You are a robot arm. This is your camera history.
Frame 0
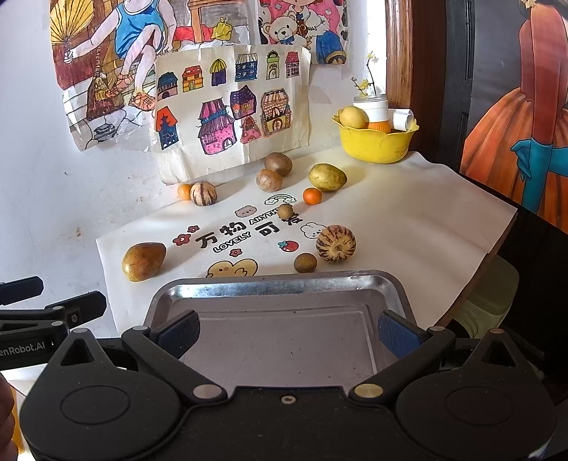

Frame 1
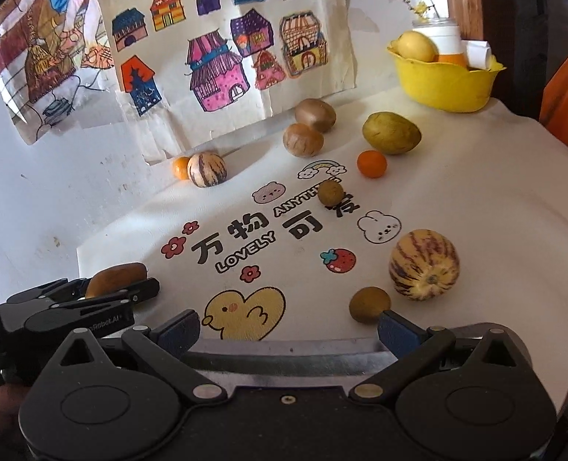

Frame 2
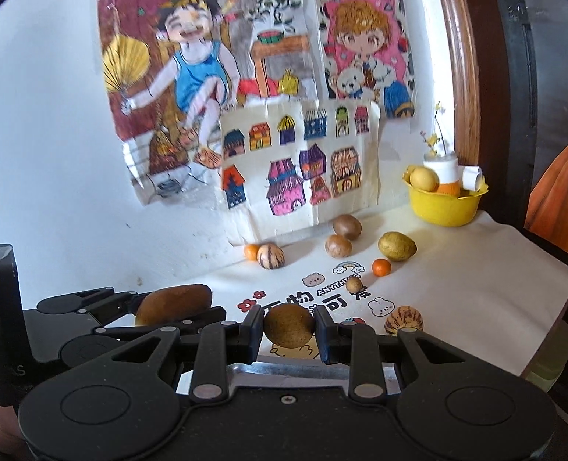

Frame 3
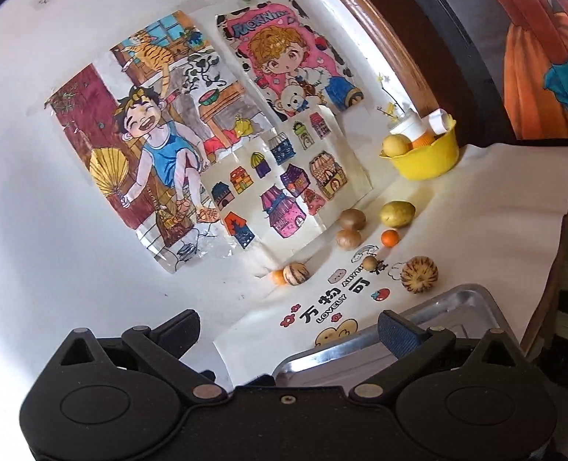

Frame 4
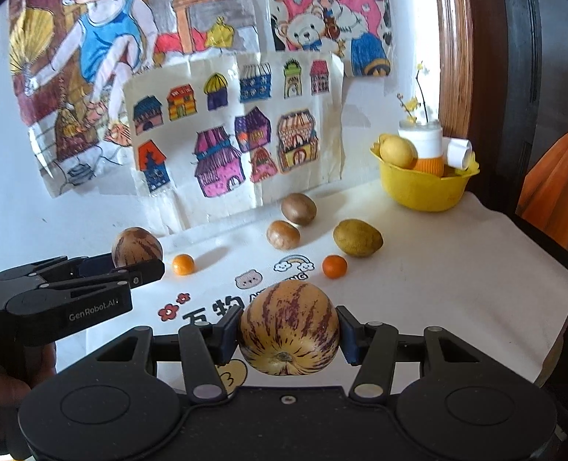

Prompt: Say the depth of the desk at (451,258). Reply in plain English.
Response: The depth at the desk at (451,258) is 370 mm.

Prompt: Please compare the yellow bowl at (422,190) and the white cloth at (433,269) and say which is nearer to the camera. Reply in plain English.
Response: In the comparison between the yellow bowl at (422,190) and the white cloth at (433,269), the closer to the camera is the white cloth.

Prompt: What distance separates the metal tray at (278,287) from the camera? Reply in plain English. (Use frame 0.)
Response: The camera sees the metal tray at (278,287) at a depth of 328 mm.

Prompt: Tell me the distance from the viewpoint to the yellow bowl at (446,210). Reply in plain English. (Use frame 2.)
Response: The yellow bowl at (446,210) appears at a camera distance of 516 mm.

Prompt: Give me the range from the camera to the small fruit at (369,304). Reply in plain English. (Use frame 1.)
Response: The z-distance from the camera to the small fruit at (369,304) is 179 mm.

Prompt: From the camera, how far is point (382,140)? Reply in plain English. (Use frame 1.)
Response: Measured from the camera, point (382,140) is 299 mm away.

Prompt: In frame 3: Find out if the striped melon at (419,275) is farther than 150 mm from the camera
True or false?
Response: True

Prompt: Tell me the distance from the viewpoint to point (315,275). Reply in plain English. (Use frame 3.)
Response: From the lens, point (315,275) is about 567 mm away.

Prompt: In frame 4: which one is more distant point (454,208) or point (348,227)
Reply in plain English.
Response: Of point (454,208) and point (348,227), the more remote from the camera is point (454,208).

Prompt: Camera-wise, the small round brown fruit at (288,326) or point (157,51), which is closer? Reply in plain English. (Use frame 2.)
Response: Of the small round brown fruit at (288,326) and point (157,51), the lower depth value goes to the small round brown fruit at (288,326).

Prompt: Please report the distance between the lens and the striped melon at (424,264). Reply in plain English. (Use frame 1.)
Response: Judging by eye, the striped melon at (424,264) is 165 mm from the camera.

